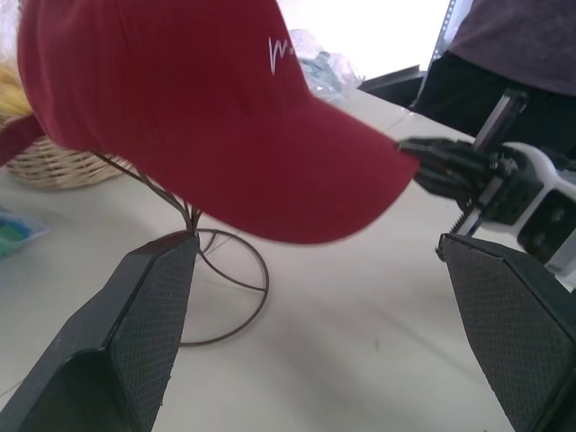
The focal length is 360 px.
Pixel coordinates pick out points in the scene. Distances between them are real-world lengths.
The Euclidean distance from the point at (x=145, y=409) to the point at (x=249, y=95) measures 159 mm.
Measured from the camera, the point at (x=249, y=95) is 188 mm away.
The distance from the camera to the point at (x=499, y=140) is 235 mm.
